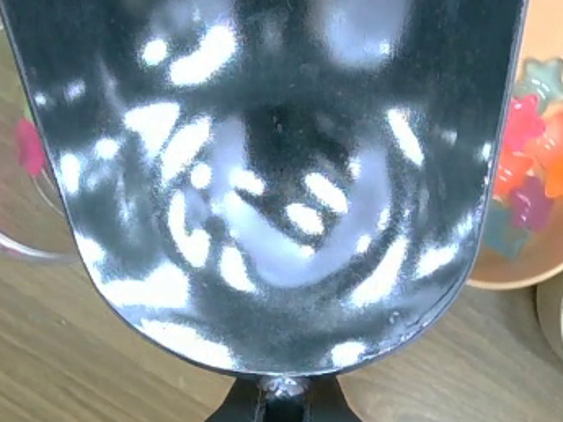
The z-distance from the camera to the spot at pixel <519, 175> is 24.4 cm.
Ranking the spot at pixel <0, 113> and the spot at pixel <234, 297> by depth, the farther comes out as the spot at pixel <0, 113>.
Taking the spot at pixel <66, 150> as the reference, the spot at pixel <124, 357> is farther away by 19.3 cm.
The estimated depth of the spot at pixel <35, 326> from the camera is 28.1 cm.
